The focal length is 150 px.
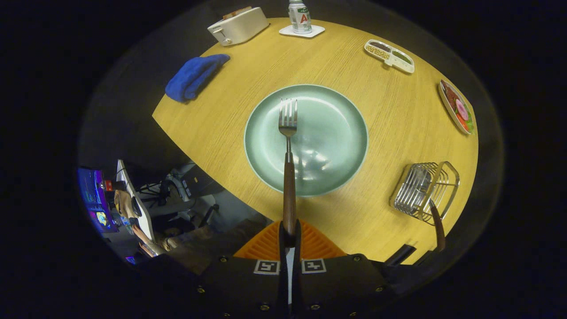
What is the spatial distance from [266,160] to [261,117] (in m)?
0.10

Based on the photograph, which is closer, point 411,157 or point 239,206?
point 411,157

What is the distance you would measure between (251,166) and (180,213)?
4.963ft

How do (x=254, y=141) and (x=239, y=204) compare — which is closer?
(x=254, y=141)

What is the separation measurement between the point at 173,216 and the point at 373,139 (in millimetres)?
1622

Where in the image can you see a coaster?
(318, 30)

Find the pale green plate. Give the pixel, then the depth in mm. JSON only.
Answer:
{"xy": [336, 128], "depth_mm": 246}

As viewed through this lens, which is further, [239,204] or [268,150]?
[239,204]

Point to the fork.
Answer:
(288, 146)

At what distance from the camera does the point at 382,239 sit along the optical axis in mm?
219

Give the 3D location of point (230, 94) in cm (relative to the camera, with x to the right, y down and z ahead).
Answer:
(-14.1, -20.0, 29.7)

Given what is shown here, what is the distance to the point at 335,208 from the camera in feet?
0.80

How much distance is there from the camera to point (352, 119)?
22.8 centimetres

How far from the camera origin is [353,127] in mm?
230

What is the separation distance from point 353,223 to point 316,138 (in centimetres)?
19.8

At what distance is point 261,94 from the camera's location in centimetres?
28.3

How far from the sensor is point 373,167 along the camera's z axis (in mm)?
235

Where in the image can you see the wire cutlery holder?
(424, 188)

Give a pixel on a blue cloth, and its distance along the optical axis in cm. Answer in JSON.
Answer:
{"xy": [195, 76], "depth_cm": 25.0}

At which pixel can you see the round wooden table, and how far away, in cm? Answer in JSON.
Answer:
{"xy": [398, 115], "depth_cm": 22.6}

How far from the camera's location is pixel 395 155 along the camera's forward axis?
22.6cm

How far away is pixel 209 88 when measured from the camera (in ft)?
1.02

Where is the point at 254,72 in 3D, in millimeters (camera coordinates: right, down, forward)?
(-82, -270, 290)
